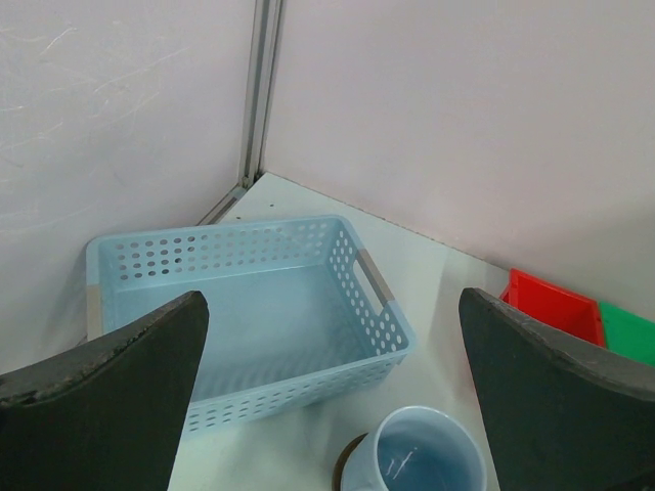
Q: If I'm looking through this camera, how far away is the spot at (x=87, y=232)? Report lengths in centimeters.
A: roughly 45.3 centimeters
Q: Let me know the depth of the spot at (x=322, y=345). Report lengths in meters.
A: roughly 0.526 meters
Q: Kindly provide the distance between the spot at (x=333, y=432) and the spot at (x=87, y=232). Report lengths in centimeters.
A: roughly 32.4 centimeters
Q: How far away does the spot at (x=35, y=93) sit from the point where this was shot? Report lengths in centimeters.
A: roughly 33.3 centimeters
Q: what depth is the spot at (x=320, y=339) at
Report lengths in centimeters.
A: roughly 53.0 centimeters
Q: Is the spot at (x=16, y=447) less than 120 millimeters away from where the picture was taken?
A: yes
